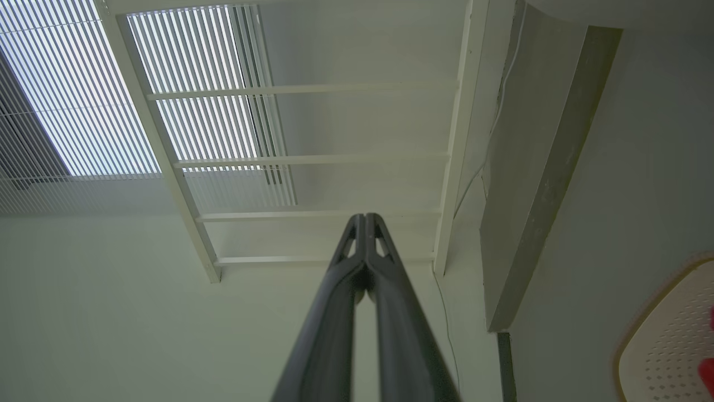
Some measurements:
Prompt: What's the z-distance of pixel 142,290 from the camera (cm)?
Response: 102.7

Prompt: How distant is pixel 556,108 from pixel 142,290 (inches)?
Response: 57.1

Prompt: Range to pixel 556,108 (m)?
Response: 0.575

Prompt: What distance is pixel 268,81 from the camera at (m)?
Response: 0.796

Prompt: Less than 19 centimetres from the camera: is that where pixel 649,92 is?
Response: no

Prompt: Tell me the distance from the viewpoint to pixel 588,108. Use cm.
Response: 55.0

